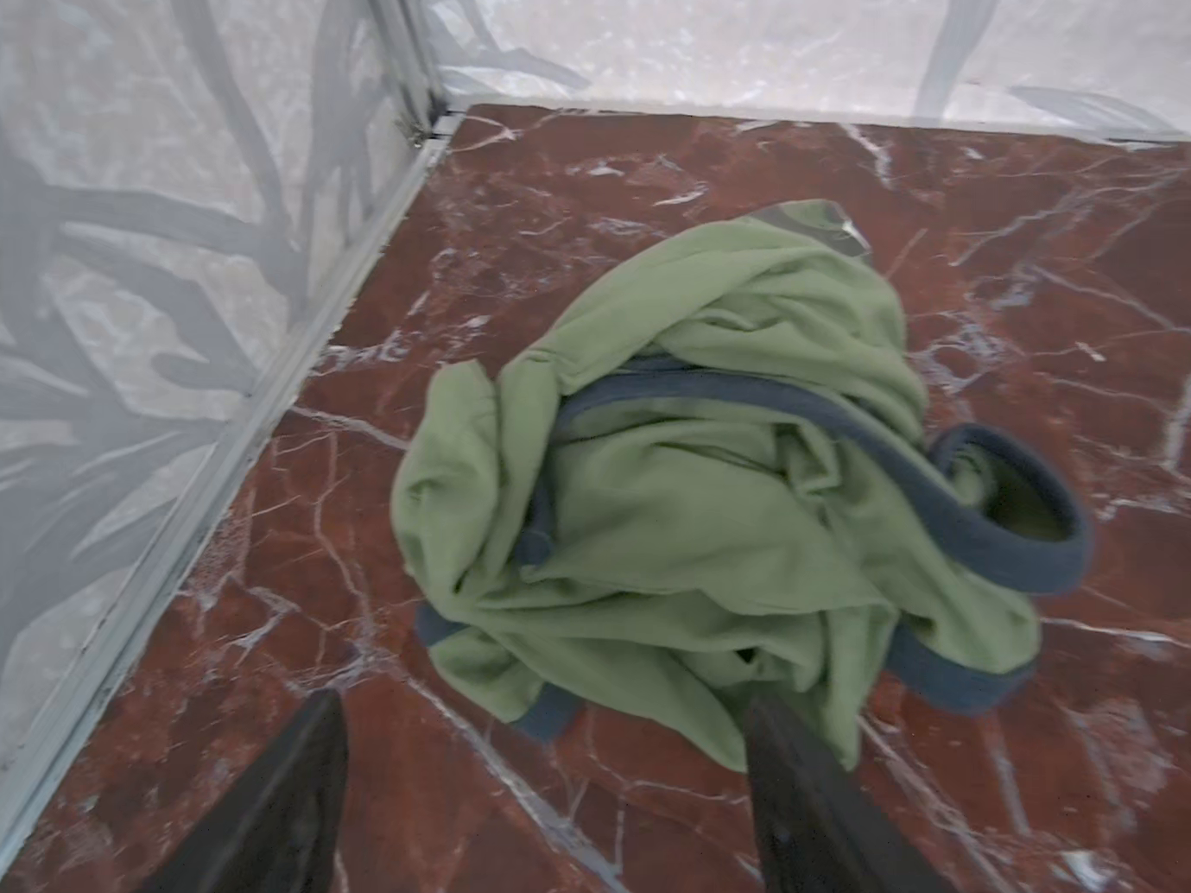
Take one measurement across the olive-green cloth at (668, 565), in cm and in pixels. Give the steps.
True size ≈ 19.9 cm
Edge pixels: (454, 690), (923, 417)
Apparent size = √((923 − 454)² + (690 − 417)²) = 543 px
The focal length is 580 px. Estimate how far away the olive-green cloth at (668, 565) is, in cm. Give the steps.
Distance from the camera = focal length × true size / apparent size = 580 × 19.9 / 543 = 21.3 cm
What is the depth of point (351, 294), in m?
0.379
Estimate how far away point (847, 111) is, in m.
0.415
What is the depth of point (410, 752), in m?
0.232
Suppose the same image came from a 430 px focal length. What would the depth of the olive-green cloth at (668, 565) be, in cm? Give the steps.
Distance from the camera = focal length × true size / apparent size = 430 × 19.9 / 543 = 15.8 cm
